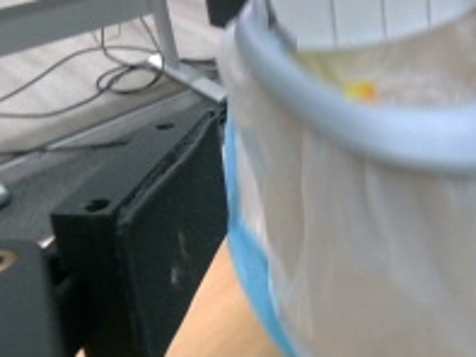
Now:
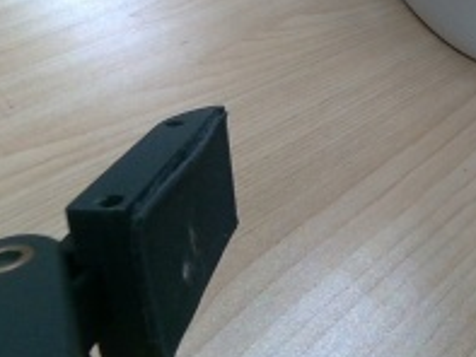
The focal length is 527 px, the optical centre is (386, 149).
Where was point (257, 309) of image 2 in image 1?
out of view
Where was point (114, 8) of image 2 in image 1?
out of view
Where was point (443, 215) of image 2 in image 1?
out of view
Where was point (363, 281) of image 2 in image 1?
out of view
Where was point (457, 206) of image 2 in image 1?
out of view
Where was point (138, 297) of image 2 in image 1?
on the gripper
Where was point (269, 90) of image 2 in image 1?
out of view
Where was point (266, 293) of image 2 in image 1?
out of view
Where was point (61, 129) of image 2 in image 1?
out of view
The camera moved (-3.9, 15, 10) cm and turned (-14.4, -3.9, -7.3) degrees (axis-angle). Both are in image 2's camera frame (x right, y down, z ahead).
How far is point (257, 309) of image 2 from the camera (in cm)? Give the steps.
Same point in image 1: out of view, so can't triangulate
Depth by eye: about 17.7 cm
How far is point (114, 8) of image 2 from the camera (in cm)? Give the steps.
Same point in image 1: out of view, so can't triangulate
Depth by eye: about 27.4 cm
